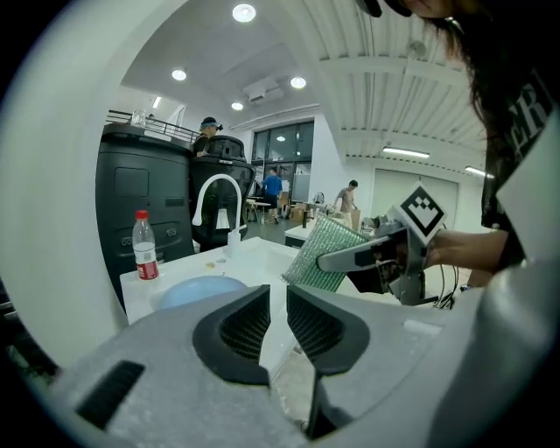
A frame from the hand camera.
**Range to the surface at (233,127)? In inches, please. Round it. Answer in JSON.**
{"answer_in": 240}

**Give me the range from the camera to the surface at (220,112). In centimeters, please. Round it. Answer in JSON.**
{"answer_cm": 495}

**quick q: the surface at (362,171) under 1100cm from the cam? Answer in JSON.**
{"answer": true}

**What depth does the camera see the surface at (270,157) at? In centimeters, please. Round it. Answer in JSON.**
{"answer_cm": 646}

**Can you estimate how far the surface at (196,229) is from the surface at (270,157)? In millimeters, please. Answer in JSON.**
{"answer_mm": 6499}

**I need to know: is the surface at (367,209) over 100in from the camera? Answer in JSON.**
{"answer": true}

